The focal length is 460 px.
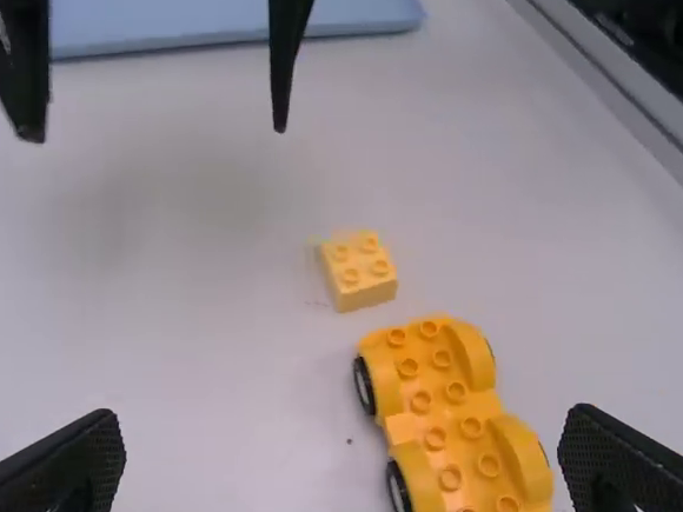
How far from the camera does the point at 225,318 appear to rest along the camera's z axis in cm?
24.6

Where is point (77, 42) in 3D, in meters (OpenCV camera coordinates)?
(-0.233, -0.188, 0.406)

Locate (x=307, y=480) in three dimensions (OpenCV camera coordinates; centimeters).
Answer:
(-1.5, 9.7, 19.6)

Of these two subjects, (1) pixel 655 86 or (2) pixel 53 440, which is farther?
(1) pixel 655 86

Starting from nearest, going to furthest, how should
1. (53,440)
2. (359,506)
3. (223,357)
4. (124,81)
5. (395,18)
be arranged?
(53,440) → (359,506) → (223,357) → (124,81) → (395,18)

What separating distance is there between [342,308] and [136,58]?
323mm

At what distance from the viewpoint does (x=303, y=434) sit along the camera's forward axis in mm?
208

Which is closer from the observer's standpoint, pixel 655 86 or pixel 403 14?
pixel 655 86

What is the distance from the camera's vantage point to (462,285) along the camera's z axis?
26.2 cm

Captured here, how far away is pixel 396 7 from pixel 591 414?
46.9 centimetres

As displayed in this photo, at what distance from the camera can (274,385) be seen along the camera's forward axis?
22.3 centimetres

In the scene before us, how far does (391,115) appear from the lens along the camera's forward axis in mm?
365

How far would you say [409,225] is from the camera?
0.954ft

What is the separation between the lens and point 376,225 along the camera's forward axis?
29.0 cm

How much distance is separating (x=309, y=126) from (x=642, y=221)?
0.240 metres

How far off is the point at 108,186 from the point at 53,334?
11.4 centimetres

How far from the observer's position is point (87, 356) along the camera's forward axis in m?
0.230

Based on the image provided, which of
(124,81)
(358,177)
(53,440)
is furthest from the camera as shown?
(124,81)

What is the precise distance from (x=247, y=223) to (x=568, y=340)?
0.197m

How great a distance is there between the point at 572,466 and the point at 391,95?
0.341 m

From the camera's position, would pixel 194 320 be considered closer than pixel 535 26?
Yes

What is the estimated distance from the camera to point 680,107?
32.3 cm

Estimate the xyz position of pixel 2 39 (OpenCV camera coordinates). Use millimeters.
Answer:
(-119, -76, 162)
